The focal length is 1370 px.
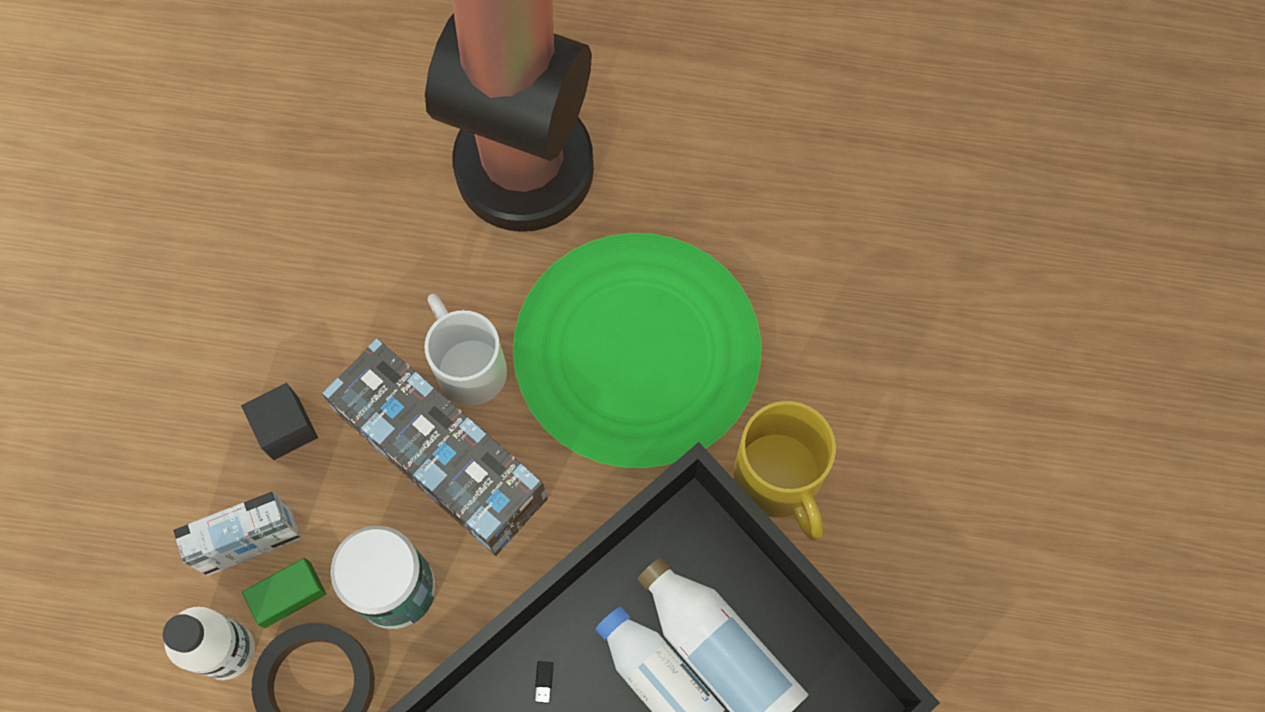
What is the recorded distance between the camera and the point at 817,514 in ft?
3.867

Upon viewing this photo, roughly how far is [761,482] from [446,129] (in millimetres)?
506

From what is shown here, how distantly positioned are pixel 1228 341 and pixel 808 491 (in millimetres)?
463

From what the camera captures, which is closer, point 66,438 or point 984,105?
point 66,438

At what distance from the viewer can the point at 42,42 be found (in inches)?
56.33

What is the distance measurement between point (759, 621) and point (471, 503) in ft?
0.920

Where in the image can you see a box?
(436, 446)

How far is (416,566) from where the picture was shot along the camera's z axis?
114.7 cm

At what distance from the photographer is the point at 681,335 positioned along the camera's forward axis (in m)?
1.321

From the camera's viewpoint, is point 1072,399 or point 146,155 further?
point 146,155

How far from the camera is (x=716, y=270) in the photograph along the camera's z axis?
132.9 cm

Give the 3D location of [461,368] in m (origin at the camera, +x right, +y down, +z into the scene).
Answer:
(-0.164, 0.012, 1.311)

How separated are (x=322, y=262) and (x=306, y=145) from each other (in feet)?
0.427

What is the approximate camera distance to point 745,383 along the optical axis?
4.243 feet

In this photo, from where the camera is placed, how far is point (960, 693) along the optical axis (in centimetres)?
121.7

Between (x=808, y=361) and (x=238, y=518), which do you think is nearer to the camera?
(x=238, y=518)

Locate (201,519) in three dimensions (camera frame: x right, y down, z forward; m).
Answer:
(-0.376, 0.143, 1.195)

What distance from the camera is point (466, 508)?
1201mm
